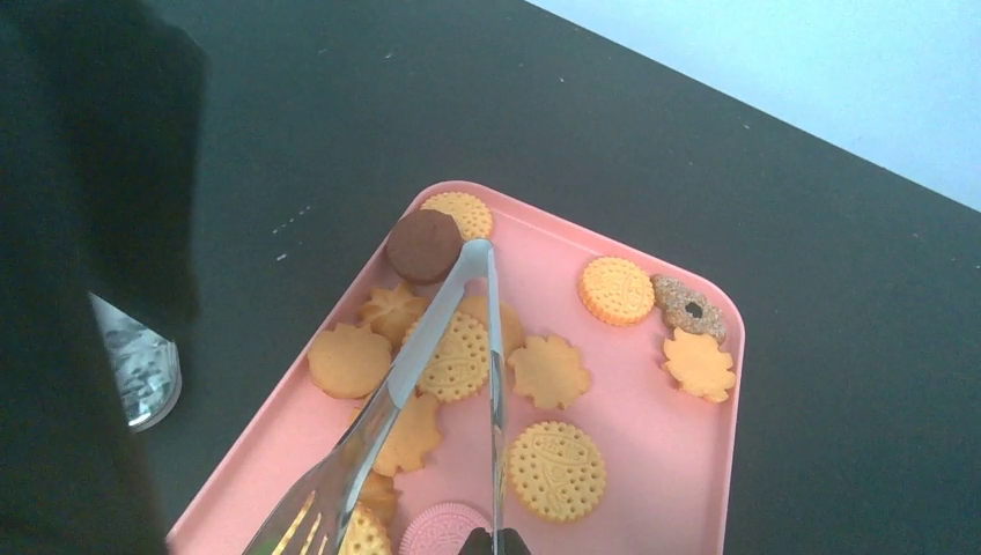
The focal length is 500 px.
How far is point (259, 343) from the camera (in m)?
0.263
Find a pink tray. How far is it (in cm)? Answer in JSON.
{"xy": [662, 433], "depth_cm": 26.5}
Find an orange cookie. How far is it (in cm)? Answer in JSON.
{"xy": [553, 378], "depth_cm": 26.0}
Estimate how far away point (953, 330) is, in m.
0.346
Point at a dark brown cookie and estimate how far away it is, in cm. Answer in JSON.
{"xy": [423, 245], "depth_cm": 28.7}
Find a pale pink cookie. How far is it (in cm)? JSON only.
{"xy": [437, 532], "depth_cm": 21.6}
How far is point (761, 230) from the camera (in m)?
0.375
